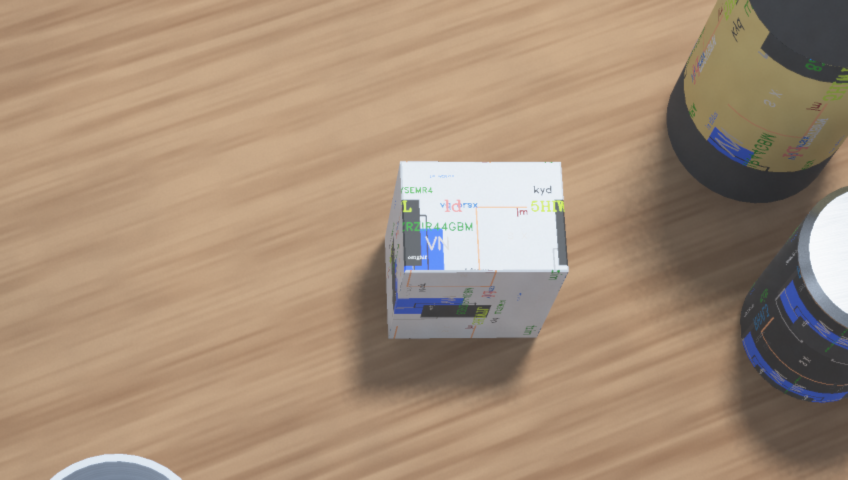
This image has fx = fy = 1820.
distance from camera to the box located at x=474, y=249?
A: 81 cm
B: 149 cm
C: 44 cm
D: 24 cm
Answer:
A
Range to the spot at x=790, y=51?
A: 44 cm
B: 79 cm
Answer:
B
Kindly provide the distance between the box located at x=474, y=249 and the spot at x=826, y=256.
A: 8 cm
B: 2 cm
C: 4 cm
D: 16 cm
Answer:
D
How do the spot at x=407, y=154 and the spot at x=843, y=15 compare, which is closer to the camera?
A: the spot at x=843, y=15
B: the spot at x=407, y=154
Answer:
A
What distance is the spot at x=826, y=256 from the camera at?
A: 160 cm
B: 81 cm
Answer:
B
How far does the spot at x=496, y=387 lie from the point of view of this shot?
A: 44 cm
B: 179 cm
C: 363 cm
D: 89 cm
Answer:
D
